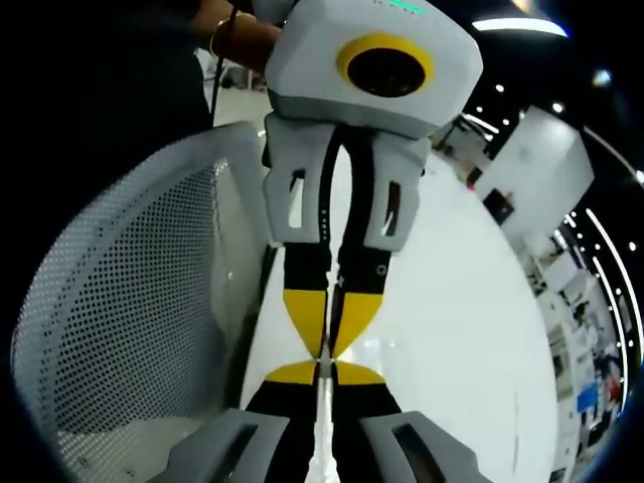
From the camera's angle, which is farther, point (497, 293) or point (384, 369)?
point (497, 293)

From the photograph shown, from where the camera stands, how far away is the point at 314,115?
75 mm

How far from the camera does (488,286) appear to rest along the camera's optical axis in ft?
1.533

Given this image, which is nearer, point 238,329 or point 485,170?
point 238,329

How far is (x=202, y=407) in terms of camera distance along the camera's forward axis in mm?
152

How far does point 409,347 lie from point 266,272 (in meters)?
0.222

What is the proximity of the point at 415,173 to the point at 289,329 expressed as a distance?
0.641 ft

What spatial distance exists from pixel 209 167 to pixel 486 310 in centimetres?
59.0

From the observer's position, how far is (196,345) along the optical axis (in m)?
0.175

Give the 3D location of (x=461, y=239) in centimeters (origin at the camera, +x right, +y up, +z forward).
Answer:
(42.3, 5.2, 55.5)

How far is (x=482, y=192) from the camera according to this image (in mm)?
2217

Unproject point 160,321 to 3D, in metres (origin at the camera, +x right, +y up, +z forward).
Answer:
(-0.138, -0.055, 0.136)

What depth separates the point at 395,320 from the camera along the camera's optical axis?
284 mm

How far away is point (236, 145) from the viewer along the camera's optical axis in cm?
19.6

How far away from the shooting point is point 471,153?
3.526 meters

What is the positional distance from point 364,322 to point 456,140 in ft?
18.799

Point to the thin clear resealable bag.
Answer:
[322, 423]
